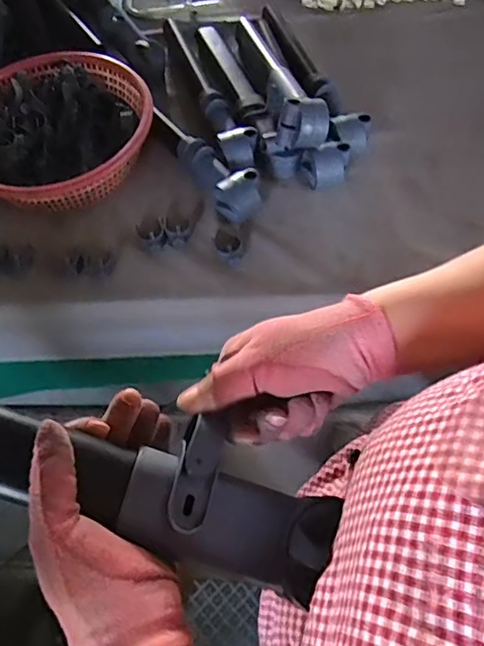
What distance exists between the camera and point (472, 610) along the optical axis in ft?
0.625

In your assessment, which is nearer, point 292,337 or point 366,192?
point 292,337

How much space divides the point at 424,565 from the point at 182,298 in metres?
0.556

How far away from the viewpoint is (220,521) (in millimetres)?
327

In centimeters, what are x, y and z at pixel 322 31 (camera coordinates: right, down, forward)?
(15.7, -56.7, 99.2)

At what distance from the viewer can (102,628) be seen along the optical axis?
276 mm

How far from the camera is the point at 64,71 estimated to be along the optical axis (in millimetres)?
810

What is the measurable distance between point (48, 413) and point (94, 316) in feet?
1.925

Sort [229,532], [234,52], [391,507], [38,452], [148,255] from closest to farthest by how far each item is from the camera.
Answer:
[391,507] → [38,452] → [229,532] → [148,255] → [234,52]

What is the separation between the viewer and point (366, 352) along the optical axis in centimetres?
34.6

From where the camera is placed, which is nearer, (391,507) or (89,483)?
(391,507)

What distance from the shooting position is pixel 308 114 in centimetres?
71.3

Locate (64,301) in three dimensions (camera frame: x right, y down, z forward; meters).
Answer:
(-0.251, -0.031, 0.734)

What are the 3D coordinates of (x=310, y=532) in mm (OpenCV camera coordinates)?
(40, 123, 332)

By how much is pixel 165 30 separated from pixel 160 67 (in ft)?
0.412

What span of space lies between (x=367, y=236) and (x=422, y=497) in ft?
1.943

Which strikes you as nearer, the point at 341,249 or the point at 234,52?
the point at 341,249

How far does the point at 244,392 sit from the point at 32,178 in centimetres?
60.8

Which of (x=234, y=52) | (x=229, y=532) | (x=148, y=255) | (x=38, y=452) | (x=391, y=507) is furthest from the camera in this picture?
(x=234, y=52)

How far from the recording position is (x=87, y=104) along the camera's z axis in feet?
2.681

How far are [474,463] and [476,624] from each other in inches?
2.12

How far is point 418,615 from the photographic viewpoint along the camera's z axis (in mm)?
203

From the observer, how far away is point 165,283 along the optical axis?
73.4 centimetres
